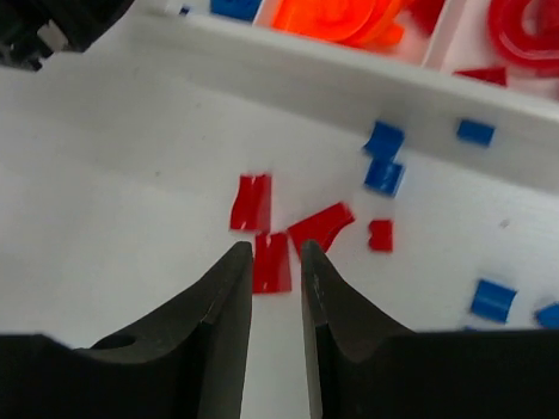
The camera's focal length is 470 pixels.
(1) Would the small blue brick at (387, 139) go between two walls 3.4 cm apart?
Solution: Yes
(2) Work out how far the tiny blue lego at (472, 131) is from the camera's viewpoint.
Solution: 22.0 cm
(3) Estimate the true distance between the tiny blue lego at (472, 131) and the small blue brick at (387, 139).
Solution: 4.1 cm
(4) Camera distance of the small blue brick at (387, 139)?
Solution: 23.9 cm
